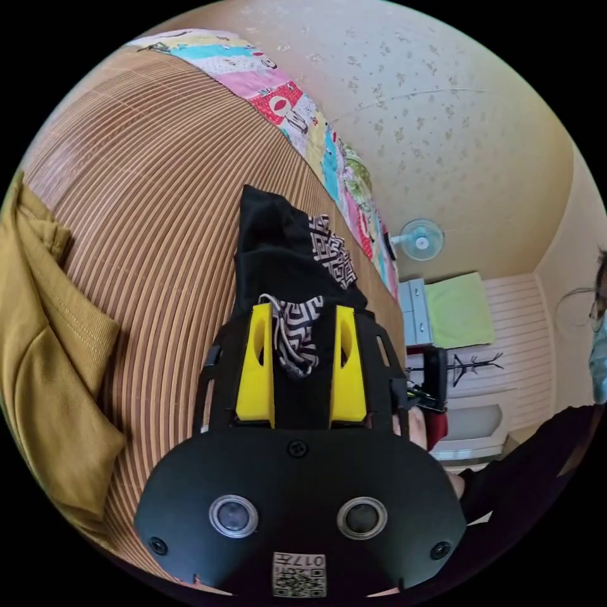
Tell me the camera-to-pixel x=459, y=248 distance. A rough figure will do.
Approx. 1554 millimeters
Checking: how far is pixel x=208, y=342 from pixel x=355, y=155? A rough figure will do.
Approx. 1282 millimeters
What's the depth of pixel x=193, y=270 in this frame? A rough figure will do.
Approx. 155 millimeters
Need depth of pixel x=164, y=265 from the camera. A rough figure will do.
Approx. 130 millimeters
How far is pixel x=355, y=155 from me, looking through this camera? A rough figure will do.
Approx. 842 millimeters
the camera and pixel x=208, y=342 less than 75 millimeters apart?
No
